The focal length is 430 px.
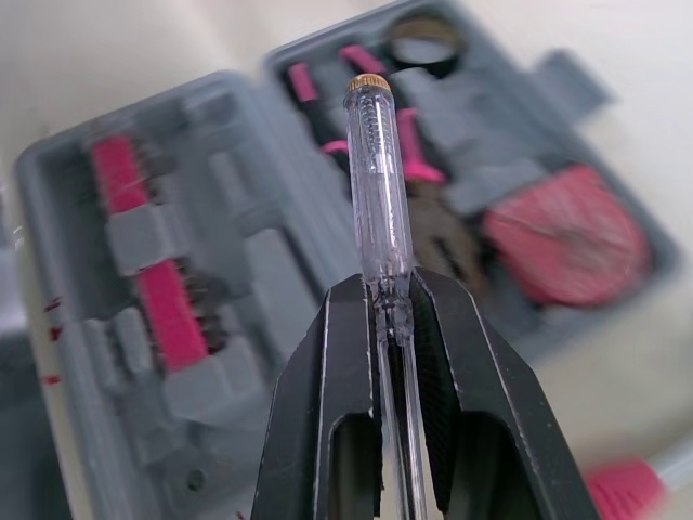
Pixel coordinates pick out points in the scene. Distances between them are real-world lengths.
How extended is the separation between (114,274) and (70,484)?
0.08 metres

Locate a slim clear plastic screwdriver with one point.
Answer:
[378, 174]

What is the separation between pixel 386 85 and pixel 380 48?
13.1 centimetres

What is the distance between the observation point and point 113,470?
15.0cm

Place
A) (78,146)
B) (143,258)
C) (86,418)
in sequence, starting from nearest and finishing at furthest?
(86,418) → (143,258) → (78,146)

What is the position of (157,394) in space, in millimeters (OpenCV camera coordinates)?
(-73, 53, 163)

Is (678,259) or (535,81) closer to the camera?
(678,259)

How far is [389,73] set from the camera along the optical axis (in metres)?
0.21

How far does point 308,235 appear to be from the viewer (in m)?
0.18

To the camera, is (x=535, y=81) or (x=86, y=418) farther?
(x=535, y=81)

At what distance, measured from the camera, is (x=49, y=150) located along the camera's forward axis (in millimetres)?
200

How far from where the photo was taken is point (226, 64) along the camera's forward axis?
0.788 feet

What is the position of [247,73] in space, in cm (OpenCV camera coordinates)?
(-5.6, -10.5, 23.7)

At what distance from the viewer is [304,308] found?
0.17 meters

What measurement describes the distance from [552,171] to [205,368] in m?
0.18

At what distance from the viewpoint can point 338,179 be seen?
7.49 inches

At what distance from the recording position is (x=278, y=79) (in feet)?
0.70

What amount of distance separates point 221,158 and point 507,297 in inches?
5.67
